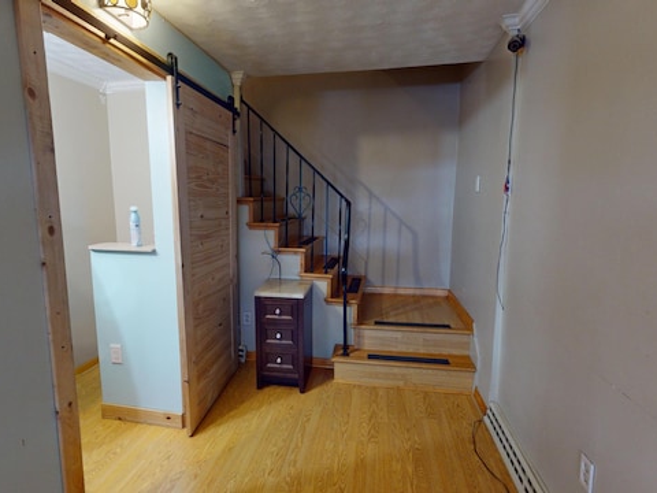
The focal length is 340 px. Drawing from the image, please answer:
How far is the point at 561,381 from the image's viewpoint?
1417mm

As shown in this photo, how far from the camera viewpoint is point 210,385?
223 cm

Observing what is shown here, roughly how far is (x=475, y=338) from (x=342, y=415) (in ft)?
3.73

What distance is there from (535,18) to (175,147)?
1897mm

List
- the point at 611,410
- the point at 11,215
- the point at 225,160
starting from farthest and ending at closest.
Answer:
the point at 225,160, the point at 611,410, the point at 11,215

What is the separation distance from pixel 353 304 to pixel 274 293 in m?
0.71

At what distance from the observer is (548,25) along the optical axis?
1585 millimetres

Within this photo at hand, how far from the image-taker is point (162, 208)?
1.85 meters

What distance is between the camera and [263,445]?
1.92m

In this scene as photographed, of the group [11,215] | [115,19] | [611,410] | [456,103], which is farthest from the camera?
[456,103]

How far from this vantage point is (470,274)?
9.45 feet

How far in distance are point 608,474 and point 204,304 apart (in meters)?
2.01

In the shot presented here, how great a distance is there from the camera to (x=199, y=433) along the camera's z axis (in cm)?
198

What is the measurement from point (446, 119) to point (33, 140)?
11.4ft

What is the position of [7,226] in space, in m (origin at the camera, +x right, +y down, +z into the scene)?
(-0.94, -0.06, 0.91)

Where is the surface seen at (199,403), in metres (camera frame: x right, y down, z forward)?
(-0.82, 0.98, 2.06)

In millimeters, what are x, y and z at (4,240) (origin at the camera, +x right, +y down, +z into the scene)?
(-938, -18, 902)

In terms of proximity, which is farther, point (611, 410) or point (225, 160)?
point (225, 160)

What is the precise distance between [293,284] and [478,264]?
140 centimetres

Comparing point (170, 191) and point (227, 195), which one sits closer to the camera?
point (170, 191)

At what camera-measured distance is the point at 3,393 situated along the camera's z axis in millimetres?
902

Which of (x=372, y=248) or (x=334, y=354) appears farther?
(x=372, y=248)

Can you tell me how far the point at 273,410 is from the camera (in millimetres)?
2257
